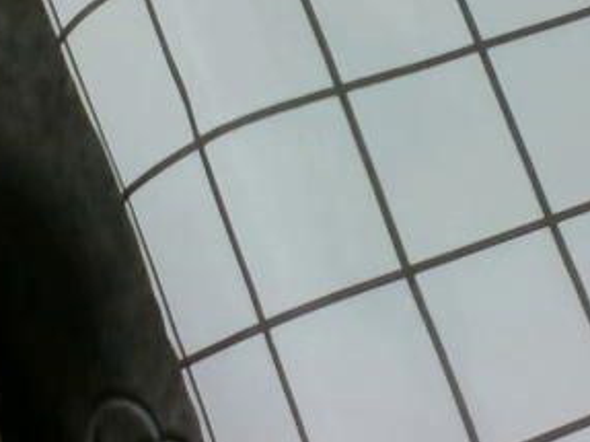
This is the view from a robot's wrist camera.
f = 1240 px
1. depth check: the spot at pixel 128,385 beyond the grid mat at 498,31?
Yes
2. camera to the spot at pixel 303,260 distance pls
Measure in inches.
12.4 inches
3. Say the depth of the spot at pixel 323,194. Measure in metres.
0.317 metres
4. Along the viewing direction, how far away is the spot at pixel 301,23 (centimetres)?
32.3 centimetres
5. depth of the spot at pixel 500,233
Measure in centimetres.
32.3 centimetres
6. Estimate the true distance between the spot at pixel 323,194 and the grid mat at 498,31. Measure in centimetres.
6.7 centimetres
